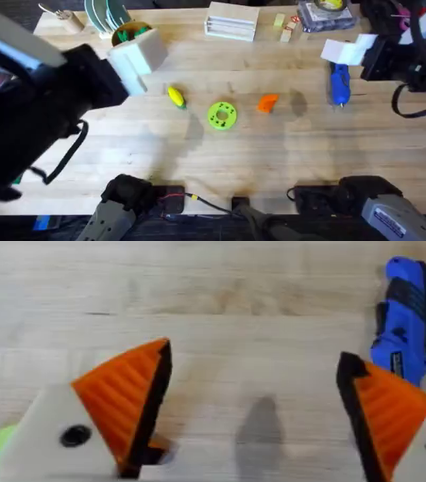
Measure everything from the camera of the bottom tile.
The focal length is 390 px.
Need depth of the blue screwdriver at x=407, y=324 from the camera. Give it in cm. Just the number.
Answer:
35.9
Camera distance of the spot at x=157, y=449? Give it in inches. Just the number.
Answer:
16.0
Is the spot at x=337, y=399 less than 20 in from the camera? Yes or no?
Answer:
Yes.
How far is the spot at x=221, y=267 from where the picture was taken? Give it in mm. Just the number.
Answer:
456
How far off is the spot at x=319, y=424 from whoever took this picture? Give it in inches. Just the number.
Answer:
15.3
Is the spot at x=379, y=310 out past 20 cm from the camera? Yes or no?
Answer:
Yes.
